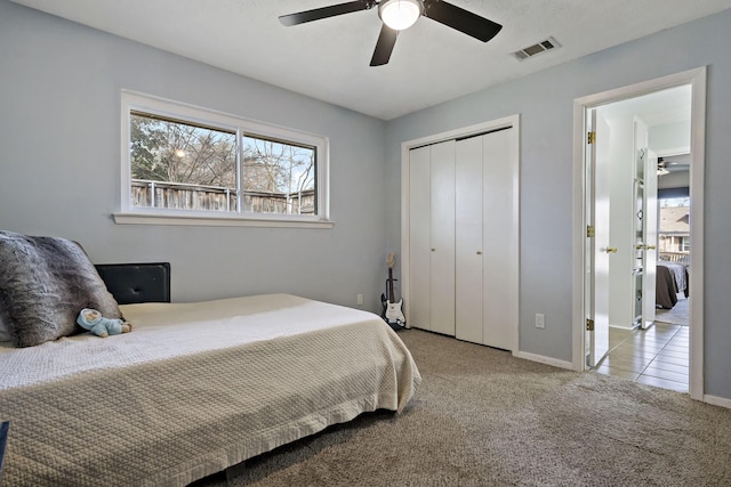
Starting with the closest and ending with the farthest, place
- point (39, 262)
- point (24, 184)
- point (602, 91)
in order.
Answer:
point (39, 262), point (24, 184), point (602, 91)

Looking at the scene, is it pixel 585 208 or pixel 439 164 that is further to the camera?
pixel 439 164

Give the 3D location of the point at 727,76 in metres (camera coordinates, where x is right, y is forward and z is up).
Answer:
(2.13, 2.13, 0.98)

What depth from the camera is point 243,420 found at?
59.6 inches

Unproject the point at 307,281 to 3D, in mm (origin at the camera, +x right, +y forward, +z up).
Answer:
(-554, 3469, -362)

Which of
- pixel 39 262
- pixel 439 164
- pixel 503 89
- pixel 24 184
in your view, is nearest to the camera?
pixel 39 262

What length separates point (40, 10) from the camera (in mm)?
2148

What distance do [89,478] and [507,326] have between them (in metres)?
2.97

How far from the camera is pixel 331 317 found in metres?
2.11

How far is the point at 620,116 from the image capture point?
13.1ft

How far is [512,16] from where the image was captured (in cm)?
219

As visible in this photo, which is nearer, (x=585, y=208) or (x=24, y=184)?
(x=24, y=184)

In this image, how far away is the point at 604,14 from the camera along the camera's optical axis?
2.17 m

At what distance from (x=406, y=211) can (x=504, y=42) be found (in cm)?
193

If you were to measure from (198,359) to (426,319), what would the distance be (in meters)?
2.84

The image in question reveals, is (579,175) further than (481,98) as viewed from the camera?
No

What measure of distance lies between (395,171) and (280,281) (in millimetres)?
1829

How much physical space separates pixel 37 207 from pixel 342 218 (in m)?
2.35

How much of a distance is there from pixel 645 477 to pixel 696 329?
120cm

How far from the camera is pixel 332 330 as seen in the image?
1.91 meters

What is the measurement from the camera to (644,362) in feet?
9.75

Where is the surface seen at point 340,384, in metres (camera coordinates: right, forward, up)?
(-0.13, 1.84, -0.72)

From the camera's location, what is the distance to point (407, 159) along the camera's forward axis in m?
4.05
